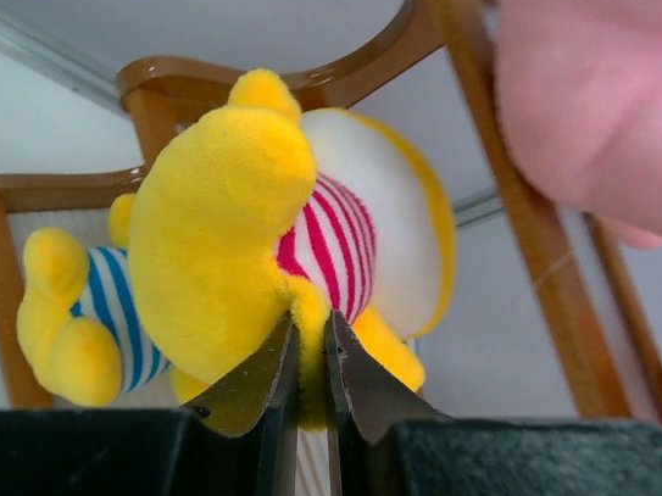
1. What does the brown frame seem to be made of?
Wood
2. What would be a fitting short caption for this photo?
Gripper holding a yellow plush toy
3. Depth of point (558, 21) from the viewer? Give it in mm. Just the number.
127
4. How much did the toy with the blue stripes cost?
The photo can't tell us what the blue-striped toy cost.
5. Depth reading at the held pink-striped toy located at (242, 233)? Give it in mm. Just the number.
134
